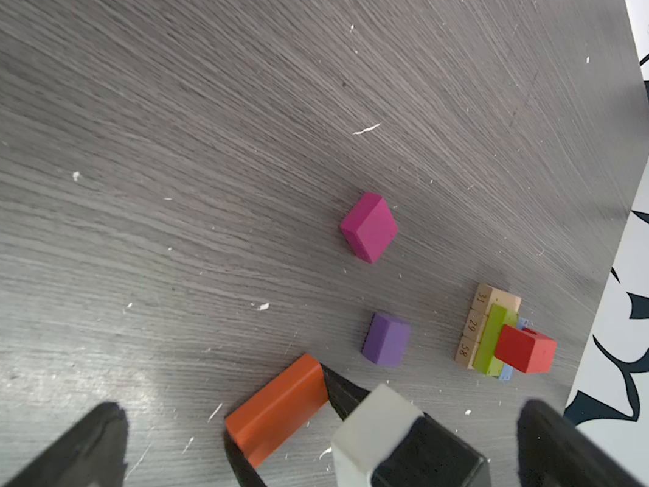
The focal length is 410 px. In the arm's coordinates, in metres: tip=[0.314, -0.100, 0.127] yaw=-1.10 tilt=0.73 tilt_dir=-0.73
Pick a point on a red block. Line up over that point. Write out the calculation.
Red block: pixel (525, 348)
Where the gripper would land: (144, 271)
Gap right in the picture ~ 0.292 m
Gap up in the picture ~ -0.130 m
Picture right, in the arm's axes = (cos(yaw), sin(yaw)) = (cos(-1.10), sin(-1.10)) = (0.454, -0.891)
Picture up, in the arm's axes = (-sin(yaw), cos(yaw)) = (0.891, 0.454)
Move = gap right * picture right + gap up * picture up = 0.292 * (0.454, -0.891) + (-0.130) * (0.891, 0.454) = (0.017, -0.319) m
New position = tip + move = (0.314, -0.100) + (0.017, -0.319) = (0.331, -0.419) m
Distance to move = sqrt(0.017**2 + (-0.319)**2) = 0.319 m
Lined up before the move (within 0.02 m)? 0.319 >= 0.02, so no
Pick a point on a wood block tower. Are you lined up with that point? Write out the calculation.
Wood block tower: pixel (486, 333)
Where the gripper would land: (144, 271)
Gap right in the picture ~ 0.292 m
Gap up in the picture ~ -0.132 m
Picture right, in the arm's axes = (cos(yaw), sin(yaw)) = (cos(-1.10), sin(-1.10)) = (0.454, -0.891)
Picture up, in the arm's axes = (-sin(yaw), cos(yaw)) = (0.891, 0.454)
Move = gap right * picture right + gap up * picture up = 0.292 * (0.454, -0.891) + (-0.132) * (0.891, 0.454) = (0.015, -0.320) m
New position = tip + move = (0.314, -0.100) + (0.015, -0.320) = (0.329, -0.420) m
Distance to move = sqrt(0.015**2 + (-0.320)**2) = 0.320 m
Lined up (within 0.02 m)? 0.320 >= 0.02, so no
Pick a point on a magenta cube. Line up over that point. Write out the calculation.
Magenta cube: pixel (370, 226)
Where the gripper would land: (144, 271)
Gap right in the picture ~ 0.129 m
Gap up in the picture ~ -0.003 m
Picture right, in the arm's axes = (cos(yaw), sin(yaw)) = (cos(-1.10), sin(-1.10)) = (0.454, -0.891)
Picture up, in the arm's axes = (-sin(yaw), cos(yaw)) = (0.891, 0.454)
Move = gap right * picture right + gap up * picture up = 0.129 * (0.454, -0.891) + (-0.003) * (0.891, 0.454) = (0.056, -0.116) m
New position = tip + move = (0.314, -0.100) + (0.056, -0.116) = (0.370, -0.216) m
Distance to move = sqrt(0.056**2 + (-0.116)**2) = 0.129 m
Lined up before the move (within 0.02 m)? 0.129 >= 0.02, so no
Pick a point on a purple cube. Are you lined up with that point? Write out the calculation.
Purple cube: pixel (385, 339)
Where the gripper would land: (144, 271)
Gap right in the picture ~ 0.150 m
Gap up in the picture ~ -0.083 m
Picture right, in the arm's axes = (cos(yaw), sin(yaw)) = (cos(-1.10), sin(-1.10)) = (0.454, -0.891)
Picture up, in the arm's axes = (-sin(yaw), cos(yaw)) = (0.891, 0.454)
Move = gap right * picture right + gap up * picture up = 0.150 * (0.454, -0.891) + (-0.083) * (0.891, 0.454) = (-0.006, -0.171) m
New position = tip + move = (0.314, -0.100) + (-0.006, -0.171) = (0.308, -0.271) m
Distance to move = sqrt((-0.006)**2 + (-0.171)**2) = 0.171 m
Lined up (within 0.02 m)? 0.171 >= 0.02, so no
